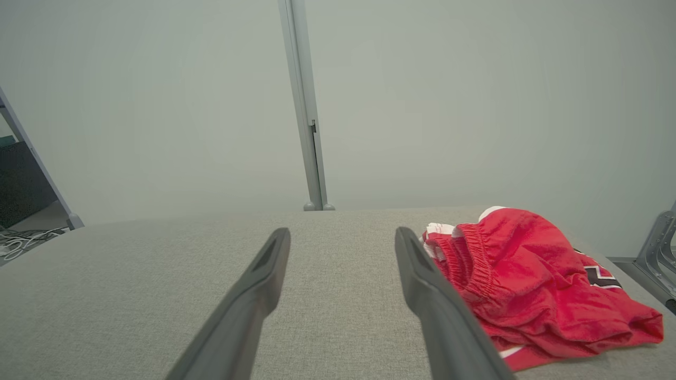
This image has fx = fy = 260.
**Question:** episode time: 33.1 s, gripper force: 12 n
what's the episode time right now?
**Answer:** the episode time is 33.1 s.

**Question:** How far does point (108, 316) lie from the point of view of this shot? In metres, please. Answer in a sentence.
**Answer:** Seen from the camera, point (108, 316) lies at a depth of 0.315 m.

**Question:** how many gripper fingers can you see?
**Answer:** two

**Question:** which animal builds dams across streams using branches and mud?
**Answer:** beavers build dams out of branches and mud.

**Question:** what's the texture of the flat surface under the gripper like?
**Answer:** finely speckled, like woven fabric

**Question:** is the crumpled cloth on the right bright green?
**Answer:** no, it's red

